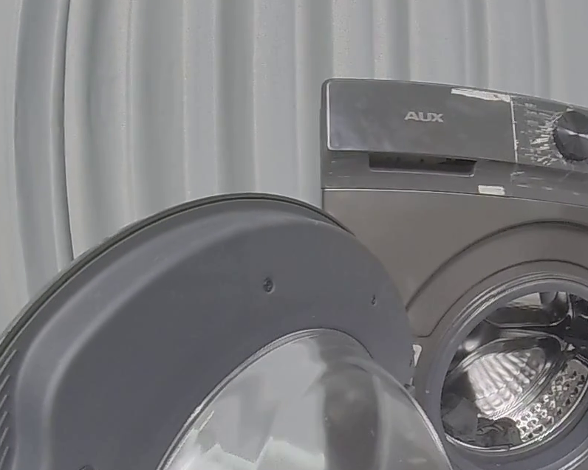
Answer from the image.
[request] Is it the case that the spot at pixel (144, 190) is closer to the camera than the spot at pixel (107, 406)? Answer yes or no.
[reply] no
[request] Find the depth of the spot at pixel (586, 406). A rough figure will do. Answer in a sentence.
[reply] The depth is 47 cm.
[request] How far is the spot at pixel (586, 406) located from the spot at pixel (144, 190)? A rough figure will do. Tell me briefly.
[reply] About 106 cm.
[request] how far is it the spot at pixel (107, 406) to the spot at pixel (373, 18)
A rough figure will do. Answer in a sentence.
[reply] I'd say 102 cm.
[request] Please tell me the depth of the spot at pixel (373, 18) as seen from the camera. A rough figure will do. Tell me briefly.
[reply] About 91 cm from the camera.
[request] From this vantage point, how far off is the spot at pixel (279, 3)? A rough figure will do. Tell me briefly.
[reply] 94 cm or so.
